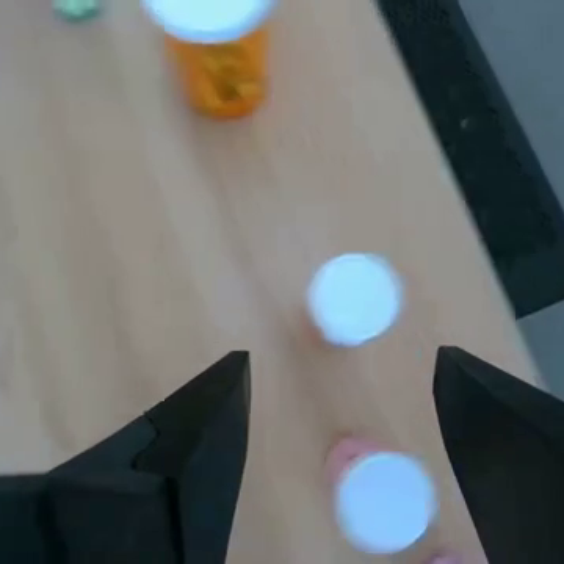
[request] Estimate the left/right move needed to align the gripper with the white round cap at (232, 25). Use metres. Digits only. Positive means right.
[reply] -0.031
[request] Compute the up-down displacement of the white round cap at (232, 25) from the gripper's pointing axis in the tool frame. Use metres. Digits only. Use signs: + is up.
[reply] +0.076
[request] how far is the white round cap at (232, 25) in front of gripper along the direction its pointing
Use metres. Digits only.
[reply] 0.082
